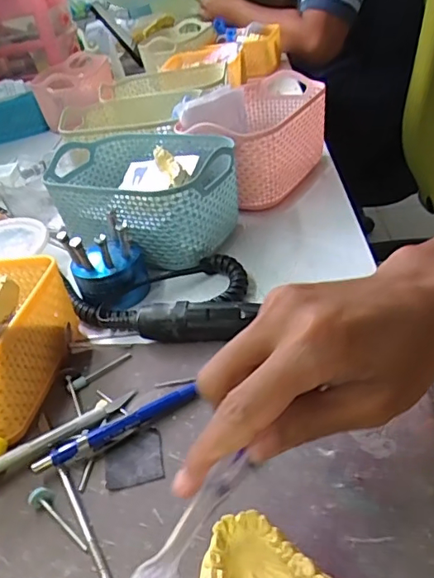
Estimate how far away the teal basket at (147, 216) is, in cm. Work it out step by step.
Edges: (42, 181), (237, 181)
Real size ≈ 18.4 cm
Size in the image = 237 - 42 = 195 px
Focal length ≈ 520 px
Depth = focal length · real size / size in the image = 520 · 18.4 / 195 = 49.1 cm
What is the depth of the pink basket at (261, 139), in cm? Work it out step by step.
Edges: (175, 130), (324, 130)
Real size ≈ 16.2 cm
Size in the image = 324 - 175 = 149 px
Depth = focal length · real size / size in the image = 520 · 16.2 / 149 = 56.5 cm
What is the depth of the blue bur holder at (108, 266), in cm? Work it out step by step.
Edges: (76, 237), (123, 310)
Real size ≈ 7.1 cm
Size in the image = √((123 - 76)² + (310 - 237)²) = 87 px
Depth = focal length · real size / size in the image = 520 · 7.1 / 87 = 42.4 cm
